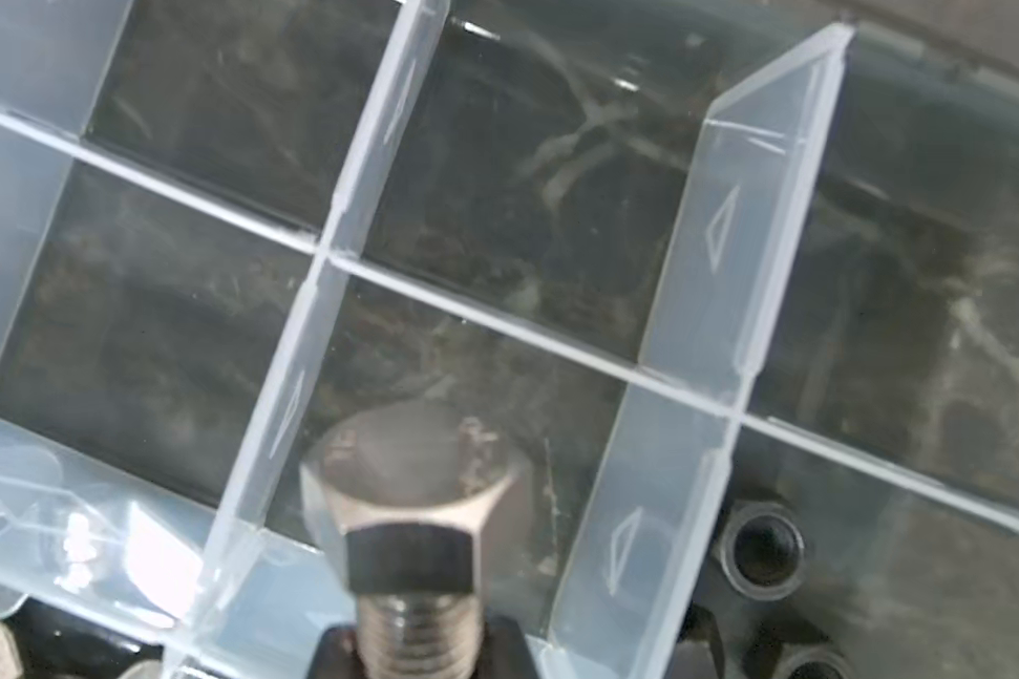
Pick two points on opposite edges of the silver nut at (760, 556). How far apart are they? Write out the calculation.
True span ~ 2.1 cm
Endpoints: (760, 500), (760, 600)
Apparent span = 600 - 500 = 100 px
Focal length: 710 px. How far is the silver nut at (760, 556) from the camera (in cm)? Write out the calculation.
Depth = focal length * true span / apparent span = 710 * 2.1 / 100 = 14.9 cm
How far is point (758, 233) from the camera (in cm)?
12.3
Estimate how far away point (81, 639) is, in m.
0.165
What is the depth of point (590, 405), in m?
0.171
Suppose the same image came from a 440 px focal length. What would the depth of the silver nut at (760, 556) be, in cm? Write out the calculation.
Depth = focal length * true span / apparent span = 440 * 2.1 / 100 = 9.2 cm
